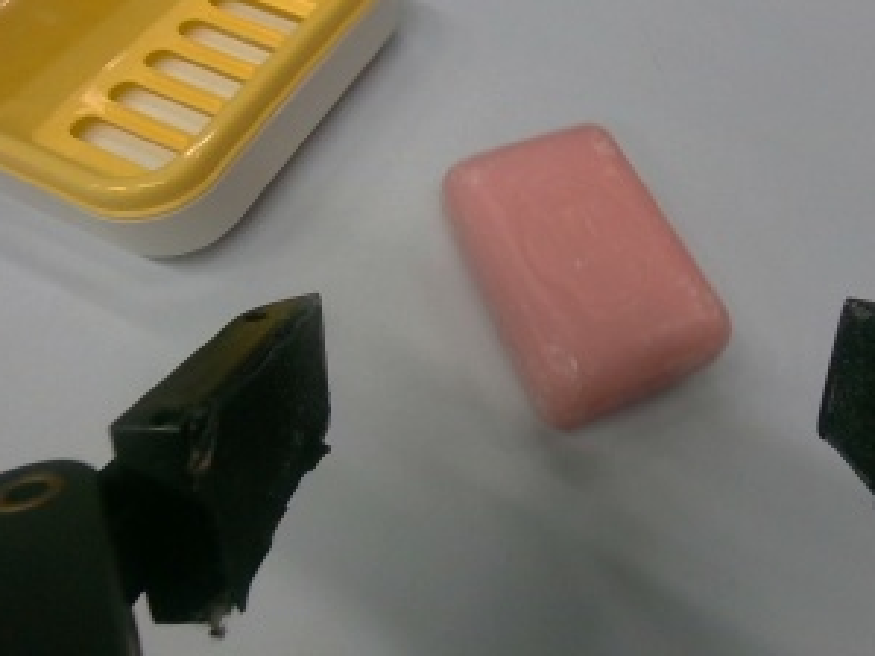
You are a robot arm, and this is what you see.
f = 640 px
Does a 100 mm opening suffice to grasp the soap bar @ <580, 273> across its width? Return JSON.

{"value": true}

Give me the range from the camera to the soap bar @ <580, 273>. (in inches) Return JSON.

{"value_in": 6.4}

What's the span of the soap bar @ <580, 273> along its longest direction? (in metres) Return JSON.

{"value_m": 0.079}

